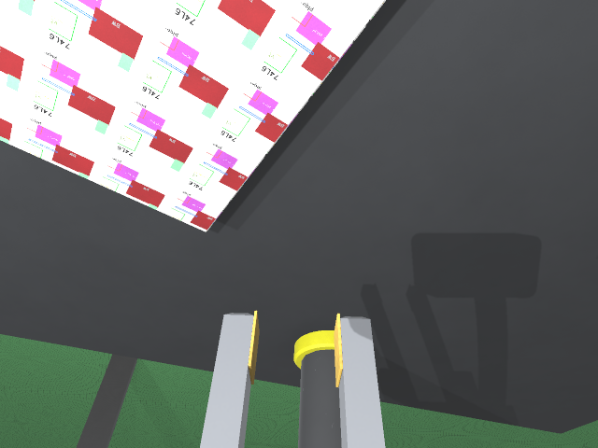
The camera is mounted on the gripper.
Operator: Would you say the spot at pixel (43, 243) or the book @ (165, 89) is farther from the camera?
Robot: spot at pixel (43, 243)
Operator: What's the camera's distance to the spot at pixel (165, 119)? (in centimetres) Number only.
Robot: 25.5
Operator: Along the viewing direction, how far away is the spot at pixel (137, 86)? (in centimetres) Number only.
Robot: 23.9
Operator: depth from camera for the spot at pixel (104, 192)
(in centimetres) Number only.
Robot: 33.0
